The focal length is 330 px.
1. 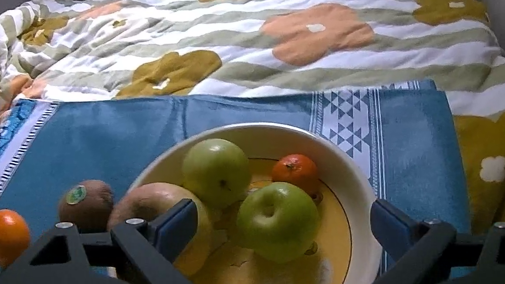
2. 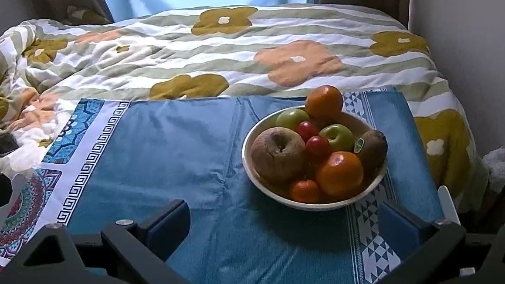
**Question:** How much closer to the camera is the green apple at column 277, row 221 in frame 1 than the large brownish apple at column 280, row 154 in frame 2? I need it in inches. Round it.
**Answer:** 8

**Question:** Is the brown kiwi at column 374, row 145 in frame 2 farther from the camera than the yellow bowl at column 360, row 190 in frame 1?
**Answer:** yes

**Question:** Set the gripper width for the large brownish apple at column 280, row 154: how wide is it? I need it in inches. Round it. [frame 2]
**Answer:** 3

